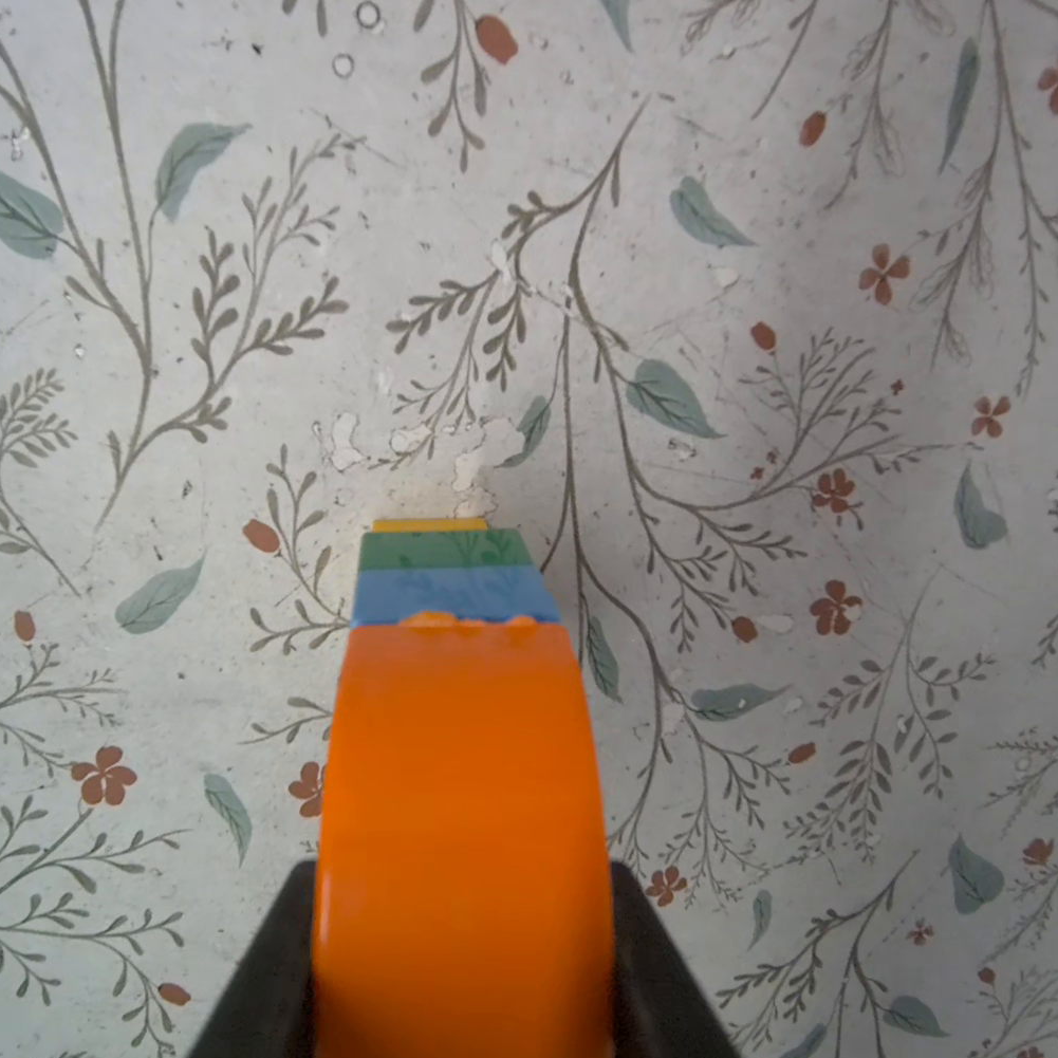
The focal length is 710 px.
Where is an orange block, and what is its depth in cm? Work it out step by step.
Position in the image: (464, 949)
Opposite edges: (316, 885), (609, 885)
Apparent size = 609 - 316 = 293 px
Actual size: about 3.3 cm
Distance = focal length * actual size / apparent size = 710 * 3.3 / 293 = 8.0 cm
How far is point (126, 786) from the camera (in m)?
0.215
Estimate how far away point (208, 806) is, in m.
0.220
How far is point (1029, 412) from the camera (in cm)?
21.1
